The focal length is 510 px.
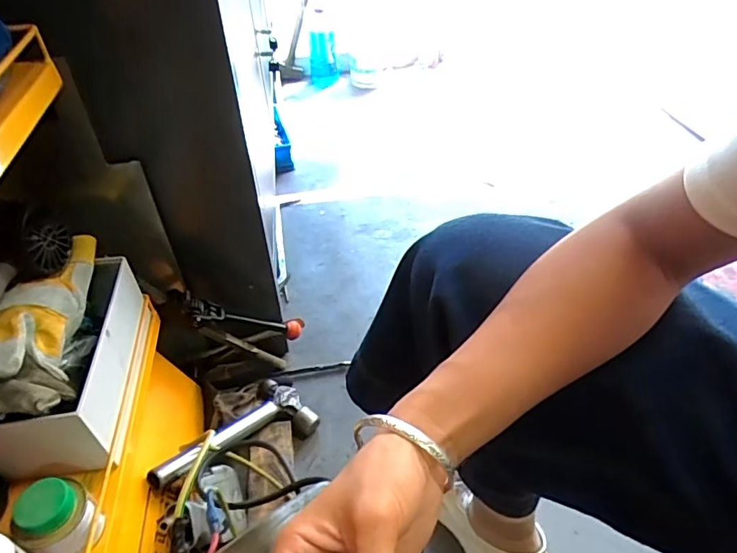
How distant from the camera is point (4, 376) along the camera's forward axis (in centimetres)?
47.1

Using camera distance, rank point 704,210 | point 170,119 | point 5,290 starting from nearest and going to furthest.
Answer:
1. point 704,210
2. point 5,290
3. point 170,119

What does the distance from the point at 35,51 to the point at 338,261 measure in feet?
2.571

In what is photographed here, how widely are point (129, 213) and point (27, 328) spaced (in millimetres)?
269

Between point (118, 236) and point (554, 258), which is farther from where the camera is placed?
point (118, 236)

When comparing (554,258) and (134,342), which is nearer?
(554,258)

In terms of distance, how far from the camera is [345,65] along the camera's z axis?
1923 mm

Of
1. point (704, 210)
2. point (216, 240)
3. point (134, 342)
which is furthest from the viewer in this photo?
point (216, 240)

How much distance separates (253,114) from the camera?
3.941 feet

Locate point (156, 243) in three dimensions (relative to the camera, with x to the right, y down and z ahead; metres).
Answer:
(-0.332, -0.051, 0.797)

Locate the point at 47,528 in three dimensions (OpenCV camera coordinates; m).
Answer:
(-0.293, 0.230, 0.455)

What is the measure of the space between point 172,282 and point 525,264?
26.27 inches

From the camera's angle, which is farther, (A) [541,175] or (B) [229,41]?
(A) [541,175]

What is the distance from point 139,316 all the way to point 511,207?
1.071 m

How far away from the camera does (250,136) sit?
1.244 m

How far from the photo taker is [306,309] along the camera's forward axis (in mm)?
1098

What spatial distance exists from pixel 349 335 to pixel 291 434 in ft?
0.859

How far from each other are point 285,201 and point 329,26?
38.04 inches

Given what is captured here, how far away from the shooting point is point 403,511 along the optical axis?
231 mm

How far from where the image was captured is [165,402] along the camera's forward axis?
792 mm

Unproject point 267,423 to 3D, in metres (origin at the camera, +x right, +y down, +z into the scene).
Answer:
(-0.165, 0.242, 0.829)

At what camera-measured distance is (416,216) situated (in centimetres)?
132.7

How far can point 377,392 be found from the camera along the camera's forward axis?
56.7 centimetres
